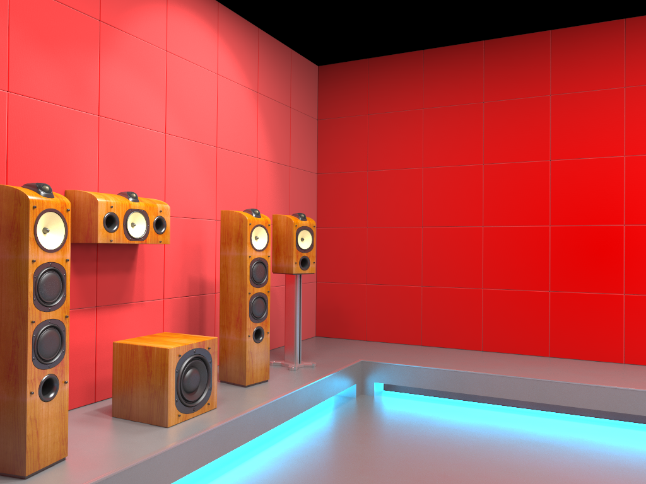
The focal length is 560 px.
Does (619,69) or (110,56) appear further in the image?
(619,69)

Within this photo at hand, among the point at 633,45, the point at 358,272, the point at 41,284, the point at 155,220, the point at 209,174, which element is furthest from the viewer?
the point at 358,272

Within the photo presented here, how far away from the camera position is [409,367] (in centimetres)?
392

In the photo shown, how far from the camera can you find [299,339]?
151 inches

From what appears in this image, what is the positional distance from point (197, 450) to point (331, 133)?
10.9 feet

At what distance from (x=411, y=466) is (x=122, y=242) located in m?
1.80

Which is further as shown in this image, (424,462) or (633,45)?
(633,45)

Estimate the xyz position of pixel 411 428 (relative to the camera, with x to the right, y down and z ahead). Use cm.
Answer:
(52, 111, 331)

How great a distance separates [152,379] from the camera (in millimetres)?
2563

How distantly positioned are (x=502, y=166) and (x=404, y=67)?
1.21 m

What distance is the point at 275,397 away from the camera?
304 centimetres

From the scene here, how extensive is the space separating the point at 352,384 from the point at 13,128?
103 inches

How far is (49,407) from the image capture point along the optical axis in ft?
6.73

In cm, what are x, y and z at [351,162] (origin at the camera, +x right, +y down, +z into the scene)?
(26, -71, 500)

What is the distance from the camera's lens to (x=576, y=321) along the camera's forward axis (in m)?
4.17

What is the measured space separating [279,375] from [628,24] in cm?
350

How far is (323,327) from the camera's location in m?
5.11

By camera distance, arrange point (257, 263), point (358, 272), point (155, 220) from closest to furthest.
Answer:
point (155, 220) → point (257, 263) → point (358, 272)

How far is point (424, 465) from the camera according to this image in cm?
276

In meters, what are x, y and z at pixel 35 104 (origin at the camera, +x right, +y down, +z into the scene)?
(-1.34, -0.64, 2.60)

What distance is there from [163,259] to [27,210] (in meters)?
1.42

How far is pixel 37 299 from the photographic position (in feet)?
6.54
